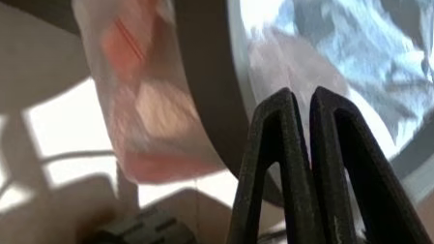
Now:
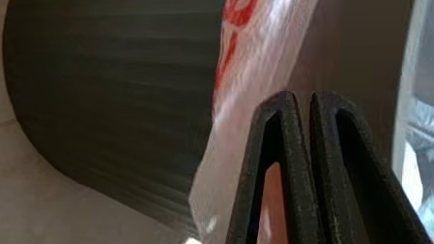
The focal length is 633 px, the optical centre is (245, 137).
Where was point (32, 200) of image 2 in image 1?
out of view
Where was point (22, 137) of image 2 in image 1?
out of view
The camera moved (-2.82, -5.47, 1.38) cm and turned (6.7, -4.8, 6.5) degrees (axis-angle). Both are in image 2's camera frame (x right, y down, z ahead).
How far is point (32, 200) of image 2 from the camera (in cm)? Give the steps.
In image 1: out of view, so can't triangulate
Depth ~ 40.5 cm
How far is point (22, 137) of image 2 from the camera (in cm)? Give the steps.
In image 1: out of view, so can't triangulate
Depth ~ 39.5 cm
